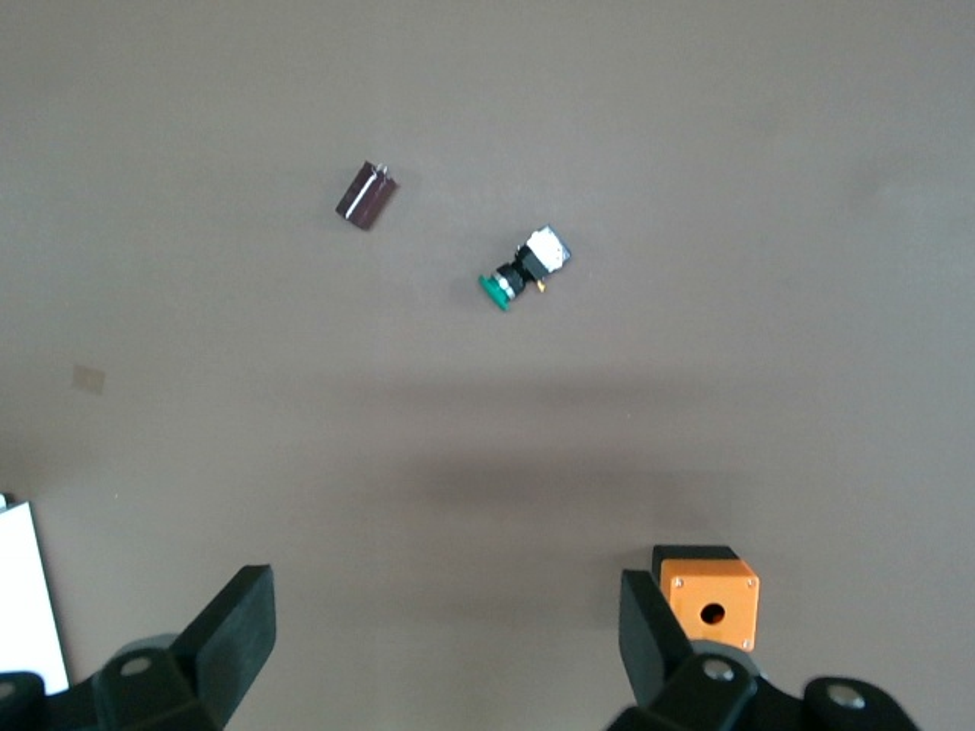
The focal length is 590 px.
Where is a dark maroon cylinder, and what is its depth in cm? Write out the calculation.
Location: (366, 195)
Opposite edges: (350, 223), (386, 167)
Span in the image = sqrt((386 - 350)**2 + (223 - 167)**2) = 67 px
Physical span ~ 5.7 cm
Distance from the camera = focal length * physical span / span in the image = 590 * 5.7 / 67 = 50.2 cm
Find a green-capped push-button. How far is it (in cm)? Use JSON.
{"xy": [518, 273], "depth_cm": 51.6}
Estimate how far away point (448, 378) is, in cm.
55.0
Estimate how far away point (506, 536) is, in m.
0.572
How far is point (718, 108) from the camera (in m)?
0.512
